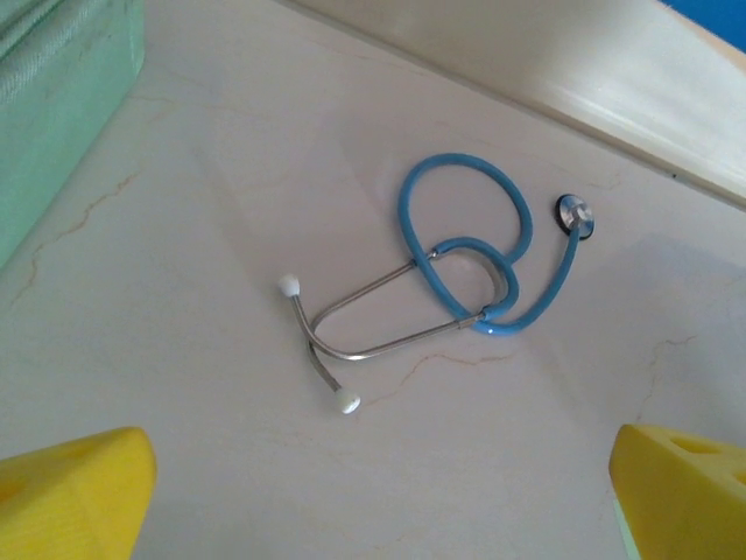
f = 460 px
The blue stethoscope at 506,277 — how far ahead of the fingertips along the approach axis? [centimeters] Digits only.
24.4

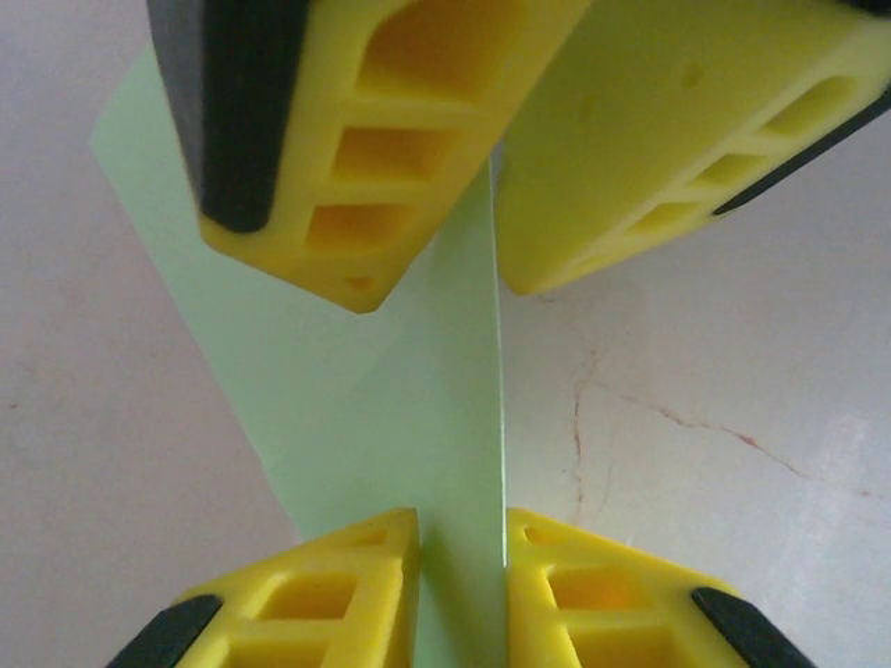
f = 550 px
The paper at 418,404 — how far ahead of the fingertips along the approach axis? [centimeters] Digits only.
3.2

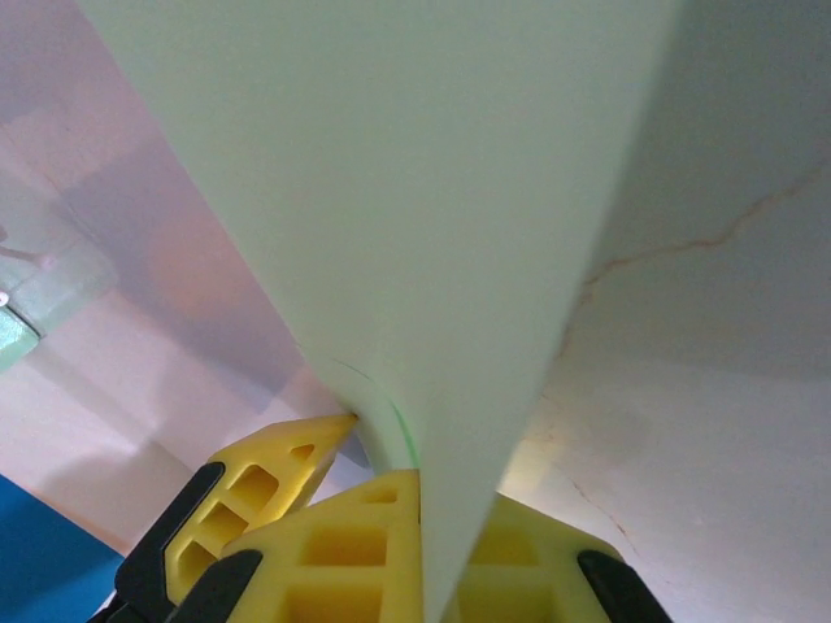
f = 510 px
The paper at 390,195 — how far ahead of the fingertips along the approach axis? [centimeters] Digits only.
0.8

